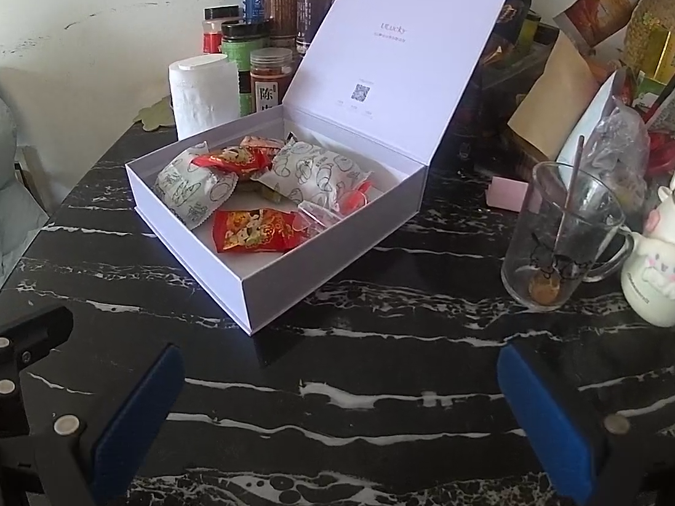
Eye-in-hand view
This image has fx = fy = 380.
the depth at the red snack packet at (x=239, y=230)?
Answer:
The camera is 33.6 centimetres from the red snack packet at (x=239, y=230).
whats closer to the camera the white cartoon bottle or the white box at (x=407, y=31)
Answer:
the white cartoon bottle
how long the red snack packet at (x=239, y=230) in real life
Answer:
It measures roughly 8.2 centimetres.
